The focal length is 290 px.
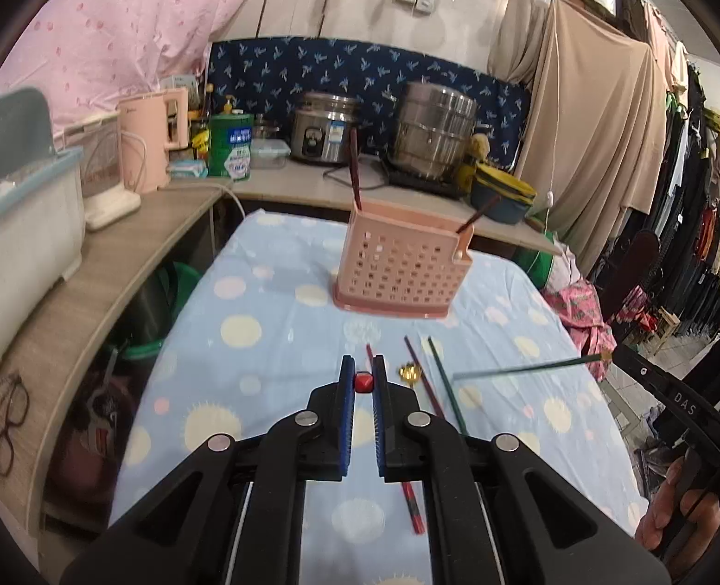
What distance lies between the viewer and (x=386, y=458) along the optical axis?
0.064 m

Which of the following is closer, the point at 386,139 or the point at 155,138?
the point at 155,138

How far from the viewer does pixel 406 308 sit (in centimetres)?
41.6

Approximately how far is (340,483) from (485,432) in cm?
18.0

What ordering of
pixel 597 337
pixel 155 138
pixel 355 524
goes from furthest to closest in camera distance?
pixel 597 337 > pixel 155 138 > pixel 355 524

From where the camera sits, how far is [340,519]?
0.630 feet

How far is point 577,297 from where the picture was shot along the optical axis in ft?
2.871

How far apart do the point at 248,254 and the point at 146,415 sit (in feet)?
1.021

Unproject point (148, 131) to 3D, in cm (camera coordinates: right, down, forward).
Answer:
(-47.3, -35.6, 42.7)

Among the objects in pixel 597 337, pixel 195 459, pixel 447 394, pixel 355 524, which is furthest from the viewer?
pixel 597 337

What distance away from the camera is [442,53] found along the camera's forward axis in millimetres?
922

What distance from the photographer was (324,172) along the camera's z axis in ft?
2.810

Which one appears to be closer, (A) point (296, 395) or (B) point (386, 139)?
(A) point (296, 395)

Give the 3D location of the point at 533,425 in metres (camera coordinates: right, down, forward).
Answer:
(0.231, 0.180, 0.300)

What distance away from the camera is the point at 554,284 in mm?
919

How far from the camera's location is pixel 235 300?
1.205ft

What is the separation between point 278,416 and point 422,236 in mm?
265

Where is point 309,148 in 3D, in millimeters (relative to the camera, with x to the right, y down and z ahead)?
(-170, -476, 851)

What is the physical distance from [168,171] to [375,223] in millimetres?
588

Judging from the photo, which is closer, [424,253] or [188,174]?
[424,253]

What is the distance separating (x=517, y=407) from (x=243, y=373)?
349 millimetres

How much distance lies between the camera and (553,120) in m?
0.863

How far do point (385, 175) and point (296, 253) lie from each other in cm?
62.7
